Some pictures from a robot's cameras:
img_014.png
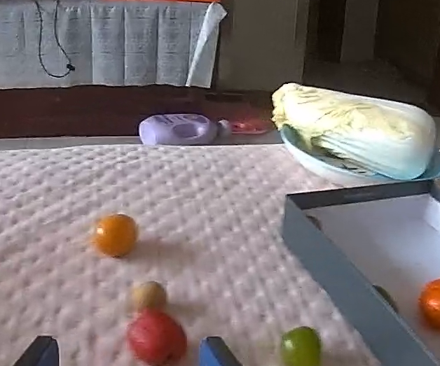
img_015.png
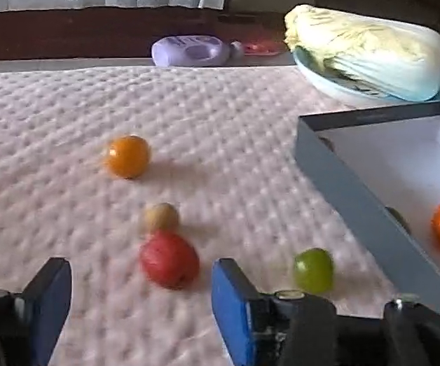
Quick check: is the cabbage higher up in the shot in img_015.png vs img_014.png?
yes
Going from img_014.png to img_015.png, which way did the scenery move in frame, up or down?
up
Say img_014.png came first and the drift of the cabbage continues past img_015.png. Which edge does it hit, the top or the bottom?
the top
